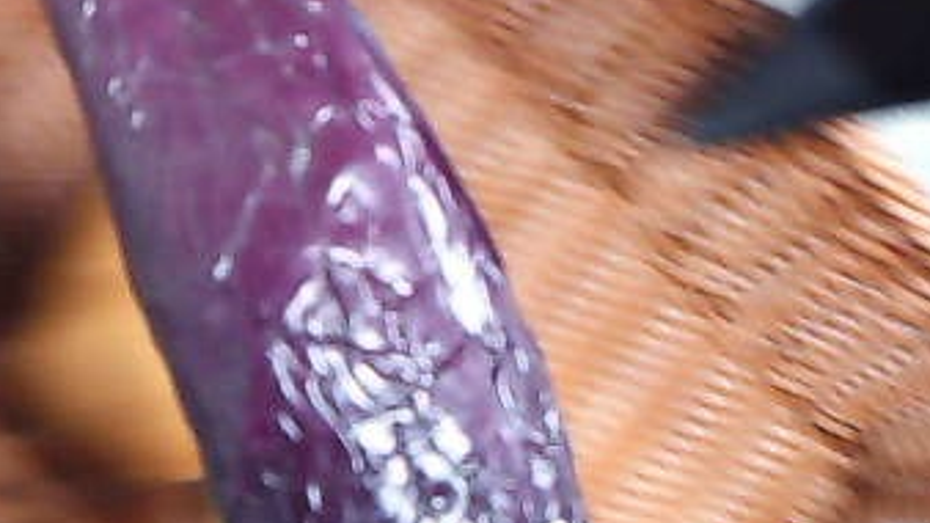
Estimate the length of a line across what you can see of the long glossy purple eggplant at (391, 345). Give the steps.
Actual size ≈ 3.3 cm
Edge pixels: (186, 409), (514, 307)
Size in pixels = sqrt((514 - 186)^2 + (409 - 307)^2) = 343 px
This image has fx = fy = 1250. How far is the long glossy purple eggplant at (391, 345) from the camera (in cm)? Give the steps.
Depth = focal length * actual size / size in pixels = 1250 * 3.3 / 343 = 12.0 cm
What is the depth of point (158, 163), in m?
0.116
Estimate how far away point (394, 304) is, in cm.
11.6
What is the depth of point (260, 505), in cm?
11.6
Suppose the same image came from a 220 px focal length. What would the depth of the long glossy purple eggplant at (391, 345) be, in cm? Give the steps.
Depth = focal length * actual size / size in pixels = 220 * 3.3 / 343 = 2.1 cm
